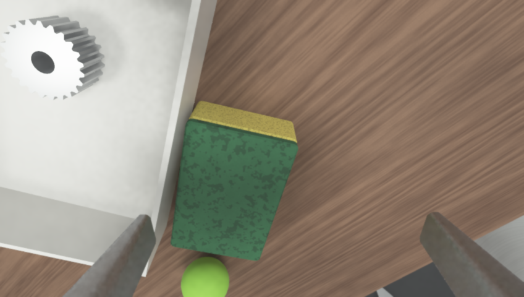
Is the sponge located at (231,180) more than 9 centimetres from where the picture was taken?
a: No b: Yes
b
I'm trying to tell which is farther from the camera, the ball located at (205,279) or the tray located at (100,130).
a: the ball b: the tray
a
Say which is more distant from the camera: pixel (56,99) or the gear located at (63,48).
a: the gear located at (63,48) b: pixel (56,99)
b
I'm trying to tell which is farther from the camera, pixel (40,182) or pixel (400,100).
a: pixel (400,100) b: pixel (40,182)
b
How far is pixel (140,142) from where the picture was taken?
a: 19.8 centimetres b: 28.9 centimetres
a
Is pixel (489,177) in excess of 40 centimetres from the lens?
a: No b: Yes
a
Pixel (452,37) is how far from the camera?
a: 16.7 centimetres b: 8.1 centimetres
a
